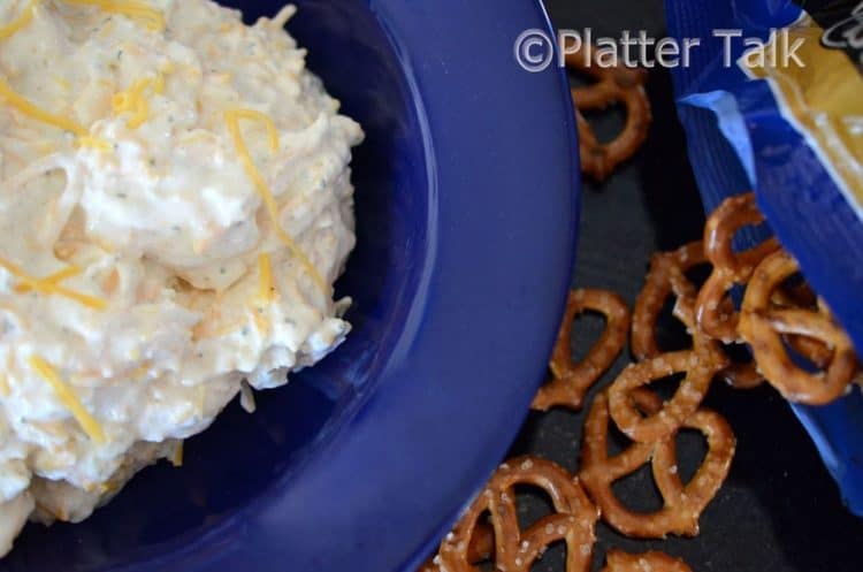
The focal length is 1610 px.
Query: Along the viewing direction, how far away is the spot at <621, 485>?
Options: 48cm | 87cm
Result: 48cm
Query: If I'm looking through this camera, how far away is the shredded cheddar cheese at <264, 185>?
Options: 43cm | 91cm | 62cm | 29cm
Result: 43cm
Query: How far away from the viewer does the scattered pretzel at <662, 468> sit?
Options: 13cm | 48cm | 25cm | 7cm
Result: 48cm
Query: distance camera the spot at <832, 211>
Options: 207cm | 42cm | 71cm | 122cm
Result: 42cm
